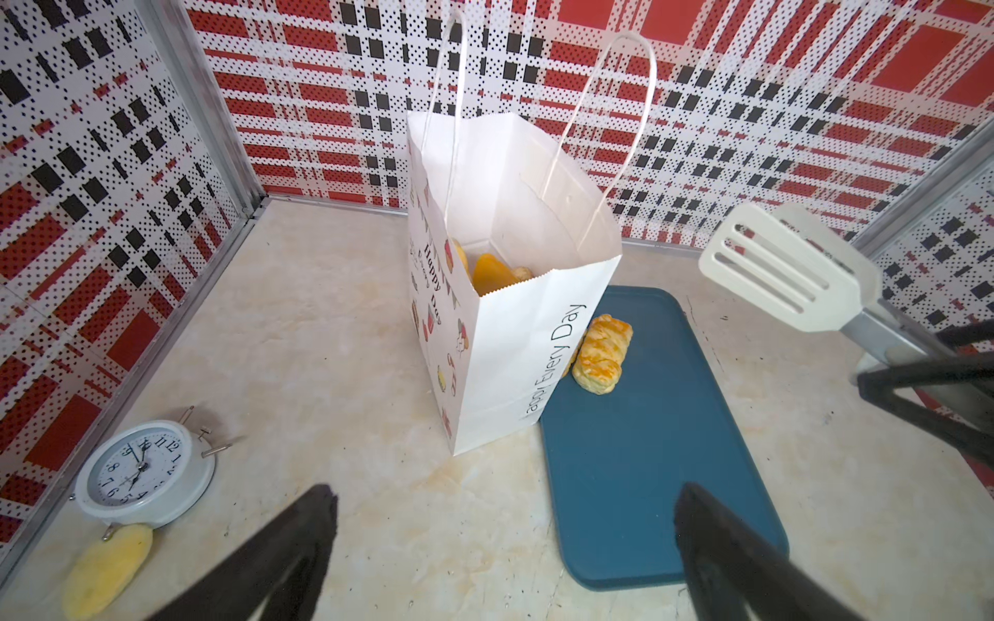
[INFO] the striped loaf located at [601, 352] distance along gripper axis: 33 cm
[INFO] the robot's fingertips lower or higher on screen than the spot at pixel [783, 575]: Higher
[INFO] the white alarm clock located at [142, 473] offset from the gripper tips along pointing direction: 17 cm
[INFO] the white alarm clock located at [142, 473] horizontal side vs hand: Left
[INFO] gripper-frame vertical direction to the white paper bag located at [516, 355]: Down
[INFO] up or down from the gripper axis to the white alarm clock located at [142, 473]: Down
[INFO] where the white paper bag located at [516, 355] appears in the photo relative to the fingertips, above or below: Above
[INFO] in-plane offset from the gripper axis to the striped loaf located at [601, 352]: 13 cm to the right, 17 cm down
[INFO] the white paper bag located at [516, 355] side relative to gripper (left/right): Right
